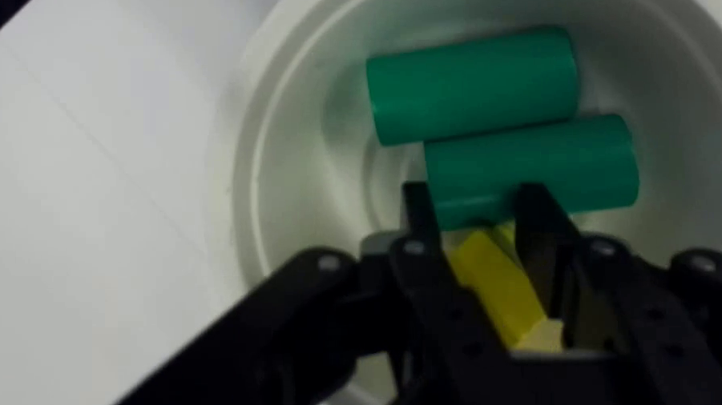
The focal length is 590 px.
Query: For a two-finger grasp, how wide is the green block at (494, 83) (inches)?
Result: 1.1 in
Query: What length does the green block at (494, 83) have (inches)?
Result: 2.5 in
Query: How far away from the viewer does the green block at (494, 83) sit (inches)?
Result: 7.1 in
